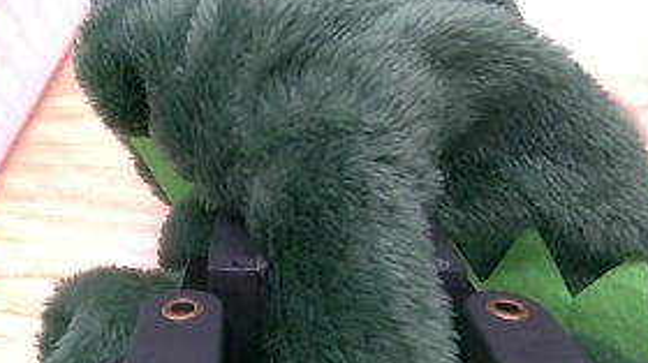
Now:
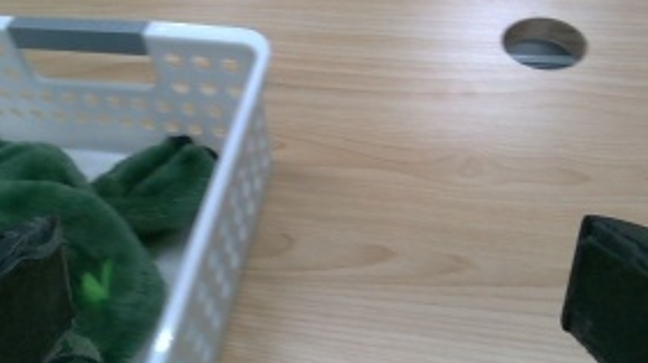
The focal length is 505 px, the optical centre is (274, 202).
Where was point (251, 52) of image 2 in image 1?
out of view
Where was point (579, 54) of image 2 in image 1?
out of view
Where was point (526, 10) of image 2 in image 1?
out of view
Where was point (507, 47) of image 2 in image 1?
out of view
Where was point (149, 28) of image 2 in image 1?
out of view
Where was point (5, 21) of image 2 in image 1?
out of view
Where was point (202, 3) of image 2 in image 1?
out of view
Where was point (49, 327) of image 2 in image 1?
on the gripper
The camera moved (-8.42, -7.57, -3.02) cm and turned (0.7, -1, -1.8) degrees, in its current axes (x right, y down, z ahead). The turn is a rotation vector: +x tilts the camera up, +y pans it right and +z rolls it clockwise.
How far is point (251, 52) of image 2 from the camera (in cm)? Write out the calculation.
In image 1: out of view, so can't triangulate
Depth by eye ≈ 22.6 cm
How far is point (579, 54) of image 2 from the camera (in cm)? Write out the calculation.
In image 1: out of view, so can't triangulate
Depth by eye ≈ 31.1 cm
